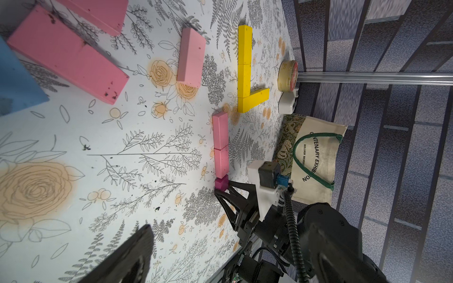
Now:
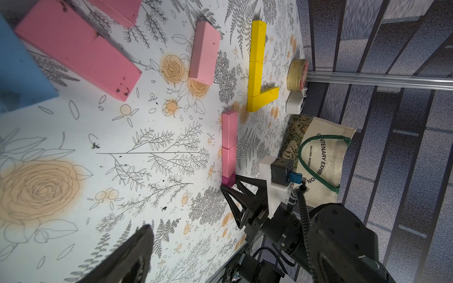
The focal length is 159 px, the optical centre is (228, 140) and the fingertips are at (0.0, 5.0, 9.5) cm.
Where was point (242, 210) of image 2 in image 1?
[236, 212]
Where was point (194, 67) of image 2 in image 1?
[181, 71]
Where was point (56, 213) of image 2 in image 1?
[49, 213]
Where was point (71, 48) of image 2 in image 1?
[60, 56]
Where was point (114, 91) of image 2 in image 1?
[102, 95]
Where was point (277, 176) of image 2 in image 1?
[265, 179]
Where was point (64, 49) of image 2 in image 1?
[53, 58]
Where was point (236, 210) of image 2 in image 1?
[230, 213]
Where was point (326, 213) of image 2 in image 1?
[312, 213]
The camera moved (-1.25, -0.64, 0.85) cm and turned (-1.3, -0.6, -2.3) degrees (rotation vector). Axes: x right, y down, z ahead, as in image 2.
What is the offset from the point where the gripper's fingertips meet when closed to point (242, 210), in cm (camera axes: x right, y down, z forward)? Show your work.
Match in image 1: (236, 212)
Lens distortion: small
With the camera's turn undone = (236, 212) rotated by (1.3, 0.6, 2.3) degrees = (235, 208)
Shift in x = 235 - 242 = -7 px, too small to triangulate
Depth by eye ≈ 29.8 cm
Right of the camera ≈ 2.5 cm
Down from the camera ≈ 12.3 cm
From the fingertips = (right, down, depth) - fingertips = (2.5, 12.3, 29.8) - (0.0, 5.0, 9.5) = (2.5, 7.3, 20.3) cm
Between the fingers? no
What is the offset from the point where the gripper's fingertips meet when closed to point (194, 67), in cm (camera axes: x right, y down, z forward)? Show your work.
Match in image 1: (181, 71)
Lens distortion: small
With the camera's turn undone = (181, 71) rotated by (1.3, 0.6, 2.3) degrees = (185, 65)
Shift in x = 185 - 194 = -9 px, too small to triangulate
Depth by eye ≈ 18.7 cm
Right of the camera ≈ -4.0 cm
Down from the camera ≈ -8.0 cm
From the fingertips = (right, down, depth) - fingertips = (-4.0, -8.0, 18.7) - (0.0, 5.0, 9.5) = (-4.0, -13.0, 9.2) cm
Between the fingers? no
